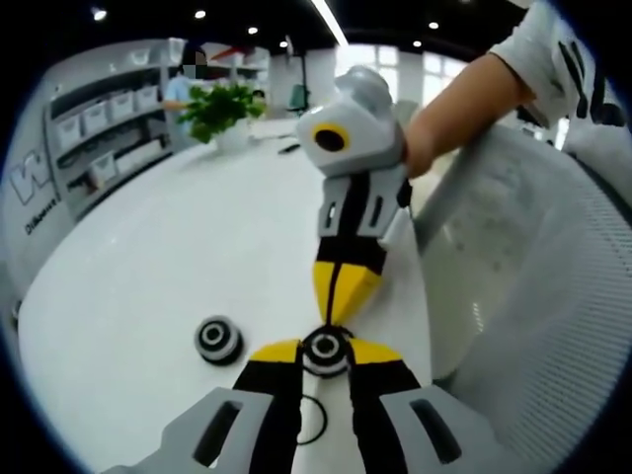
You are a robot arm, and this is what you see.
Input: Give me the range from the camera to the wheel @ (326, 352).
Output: 13.7 cm
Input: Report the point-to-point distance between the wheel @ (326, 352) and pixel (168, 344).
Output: 15.7 cm
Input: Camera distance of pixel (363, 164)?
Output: 15.8 cm
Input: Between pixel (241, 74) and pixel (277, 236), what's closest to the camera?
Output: pixel (277, 236)
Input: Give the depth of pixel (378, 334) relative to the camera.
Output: 16.5 cm
